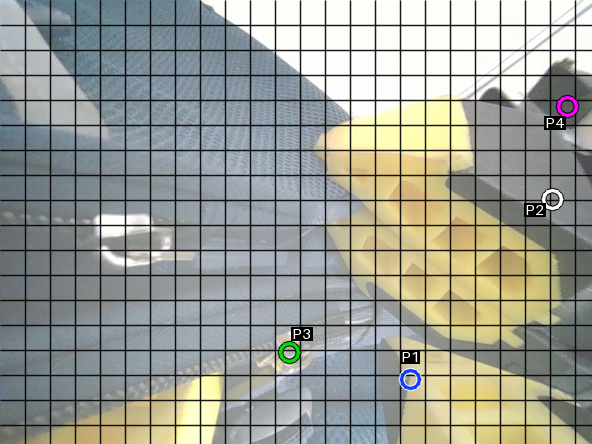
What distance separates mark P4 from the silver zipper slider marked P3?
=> The distance is about 0.139 metres.
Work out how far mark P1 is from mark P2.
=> About 0.046 metres.
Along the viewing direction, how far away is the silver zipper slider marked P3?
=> About 0.086 metres.
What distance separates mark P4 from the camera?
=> Roughly 0.137 metres from the viewpoint.
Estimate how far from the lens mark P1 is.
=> Around 0.069 metres.
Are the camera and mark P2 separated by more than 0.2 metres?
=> No
